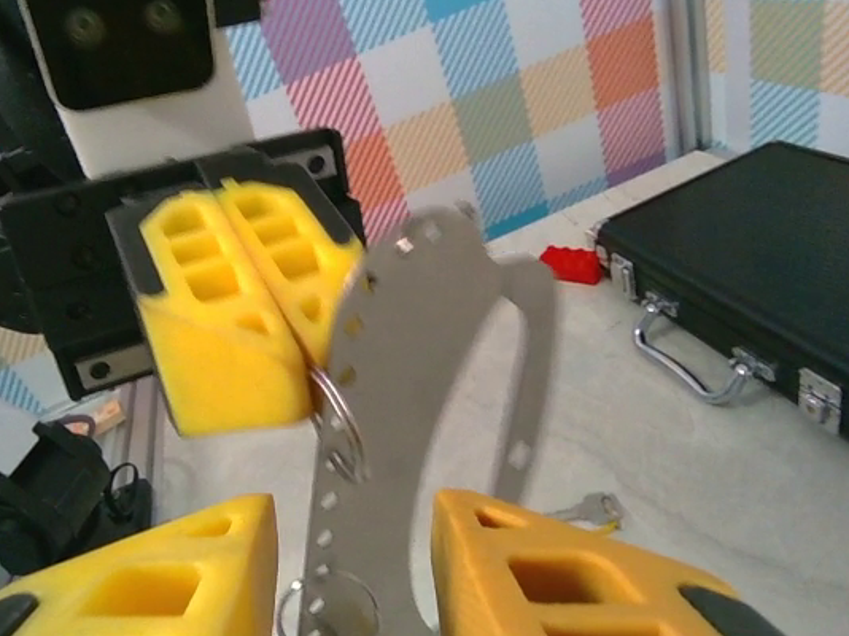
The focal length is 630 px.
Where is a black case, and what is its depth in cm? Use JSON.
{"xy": [751, 245], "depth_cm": 48.0}
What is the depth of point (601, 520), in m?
0.406
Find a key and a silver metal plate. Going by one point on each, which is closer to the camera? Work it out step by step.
Key: at (598, 511), depth ≈ 41.6 cm
Silver metal plate: at (398, 296), depth ≈ 12.5 cm
Compare the depths: 12.5 < 41.6
Closer to the camera: silver metal plate
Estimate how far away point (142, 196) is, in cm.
16.6
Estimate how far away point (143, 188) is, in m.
0.168
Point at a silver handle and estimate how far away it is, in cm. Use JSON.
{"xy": [748, 368], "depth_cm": 43.4}
